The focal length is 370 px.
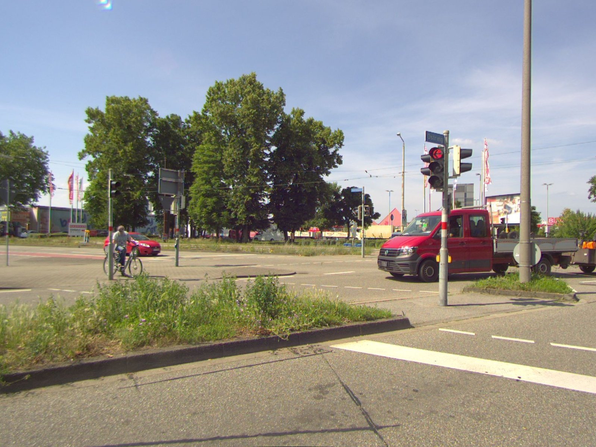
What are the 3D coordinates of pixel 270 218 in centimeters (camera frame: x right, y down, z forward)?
(-417, -79, 5606)

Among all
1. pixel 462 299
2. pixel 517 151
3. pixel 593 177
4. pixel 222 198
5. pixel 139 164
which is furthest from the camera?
pixel 139 164

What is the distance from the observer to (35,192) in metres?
76.5

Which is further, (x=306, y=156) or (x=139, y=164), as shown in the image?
(x=139, y=164)

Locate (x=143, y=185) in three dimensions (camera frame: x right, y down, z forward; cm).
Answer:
(-2331, -553, 5532)

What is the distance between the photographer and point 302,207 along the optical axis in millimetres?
53326

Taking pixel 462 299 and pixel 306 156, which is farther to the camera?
pixel 306 156

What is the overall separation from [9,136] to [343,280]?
299 ft

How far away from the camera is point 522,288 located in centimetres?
869

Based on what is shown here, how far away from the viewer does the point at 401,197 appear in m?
37.1

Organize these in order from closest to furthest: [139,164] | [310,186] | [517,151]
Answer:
[517,151] < [310,186] < [139,164]

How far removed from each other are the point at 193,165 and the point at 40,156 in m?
46.1

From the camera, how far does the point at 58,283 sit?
1038 cm

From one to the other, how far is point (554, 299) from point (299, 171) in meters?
42.2

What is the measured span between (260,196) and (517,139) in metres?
41.0

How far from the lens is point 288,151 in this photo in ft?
161

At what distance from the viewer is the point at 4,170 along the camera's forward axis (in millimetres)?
68074

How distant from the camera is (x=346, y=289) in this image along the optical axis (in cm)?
942

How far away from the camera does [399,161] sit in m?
37.3

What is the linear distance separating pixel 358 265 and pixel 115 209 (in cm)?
5300

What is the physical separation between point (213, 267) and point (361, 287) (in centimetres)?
757

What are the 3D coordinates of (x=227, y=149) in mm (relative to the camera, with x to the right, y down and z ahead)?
(-8811, -8823, 45701)

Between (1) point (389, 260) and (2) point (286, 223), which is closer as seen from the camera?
(1) point (389, 260)
